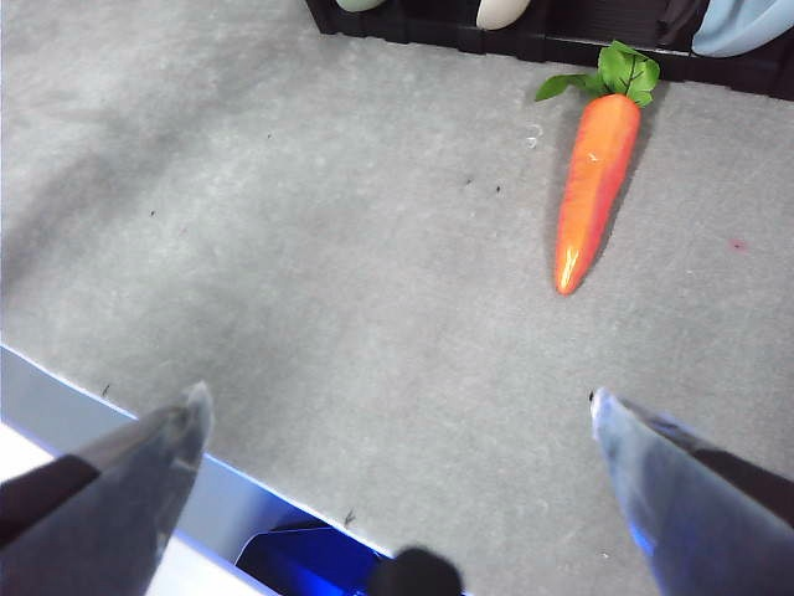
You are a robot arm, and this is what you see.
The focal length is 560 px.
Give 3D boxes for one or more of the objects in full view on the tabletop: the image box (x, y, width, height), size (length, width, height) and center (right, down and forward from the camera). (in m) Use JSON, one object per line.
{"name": "orange carrot", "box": [536, 42, 123, 252], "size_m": [0.177, 0.070, 0.039], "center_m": [0.120, -0.091, 0.380]}

